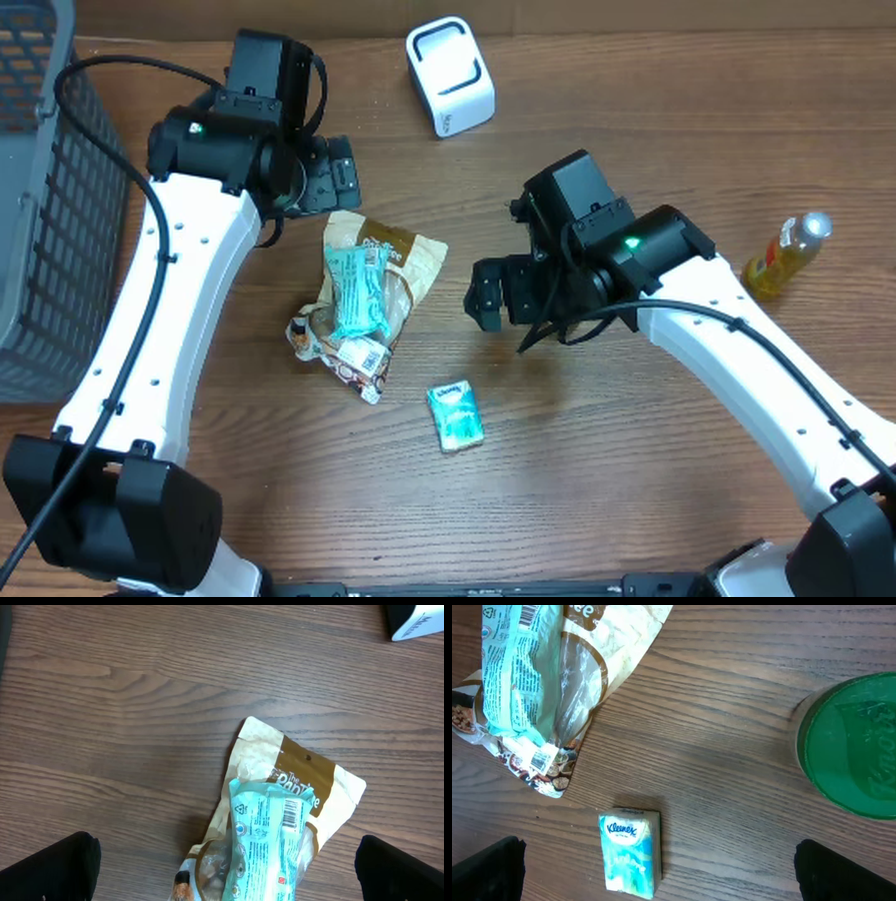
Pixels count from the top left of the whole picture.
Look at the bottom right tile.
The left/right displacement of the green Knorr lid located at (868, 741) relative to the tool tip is 89 millimeters to the right.
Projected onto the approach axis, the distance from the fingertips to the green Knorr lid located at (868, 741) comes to 38 millimeters.
